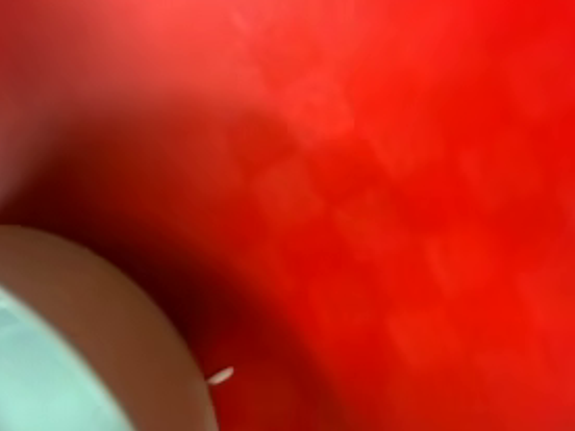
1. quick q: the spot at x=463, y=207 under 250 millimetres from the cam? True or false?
True.
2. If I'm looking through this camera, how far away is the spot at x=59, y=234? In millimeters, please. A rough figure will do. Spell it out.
One hundred fifty-four millimetres.
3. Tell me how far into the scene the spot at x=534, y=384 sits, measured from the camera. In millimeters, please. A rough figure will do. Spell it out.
One hundred thirty-three millimetres.
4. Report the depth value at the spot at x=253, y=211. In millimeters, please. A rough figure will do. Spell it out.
One hundred thirty-nine millimetres.
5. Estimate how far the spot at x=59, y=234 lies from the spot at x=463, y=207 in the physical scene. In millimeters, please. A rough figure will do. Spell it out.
Ninety millimetres.
